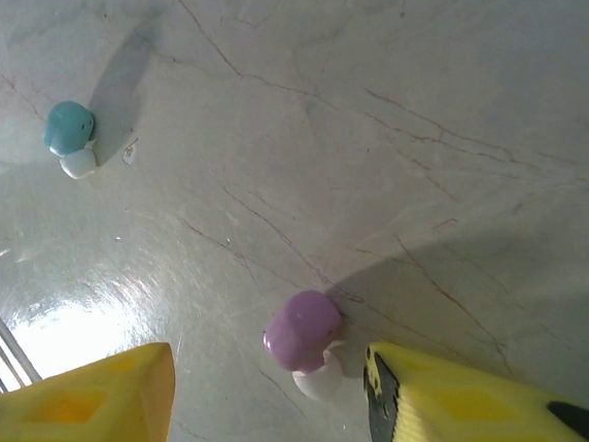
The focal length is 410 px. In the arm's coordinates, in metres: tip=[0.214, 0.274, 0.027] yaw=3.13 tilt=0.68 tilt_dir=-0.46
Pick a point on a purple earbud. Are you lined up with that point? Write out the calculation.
Purple earbud: at (303, 331)
Going straight down, the gripper lands at: (282, 353)
Offset right in the picture ≈ 0.005 m
Offset up in the picture ≈ 0.007 m
Picture right, in the arm's axes = (cos(yaw), sin(yaw)) = (cos(3.13), sin(3.13)) = (-1.000, 0.012)
Picture up, in the arm's axes = (-sin(yaw), cos(yaw)) = (-0.012, -1.000)
Move = offset right × picture right + offset up × picture up = 0.005 × (-1.000, 0.012) + 0.007 × (-0.012, -1.000) = (-0.005, -0.007) m
New position = tip + move = (0.214, 0.274) + (-0.005, -0.007) = (0.209, 0.267) m
Distance to move = √((-0.005)² + (-0.007)²) = 0.009 m
Lined up (within 0.02 m)? 0.009 < 0.02, so yes
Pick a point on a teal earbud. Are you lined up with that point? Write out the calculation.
Teal earbud: at (69, 130)
Going straight down, the gripper lands at: (282, 353)
Offset right in the picture ≈ -0.091 m
Offset up in the picture ≈ 0.055 m
Picture right, in the arm's axes = (cos(yaw), sin(yaw)) = (cos(3.13), sin(3.13)) = (-1.000, 0.012)
Picture up, in the arm's axes = (-sin(yaw), cos(yaw)) = (-0.012, -1.000)
Move = offset right × picture right + offset up × picture up = -0.091 × (-1.000, 0.012) + 0.055 × (-0.012, -1.000) = (0.090, -0.056) m
New position = tip + move = (0.214, 0.274) + (0.090, -0.056) = (0.304, 0.218) m
Distance to move = √(0.090² + (-0.056)²) = 0.106 m
Lined up (within 0.02 m)? 0.106 ≥ 0.02, so no
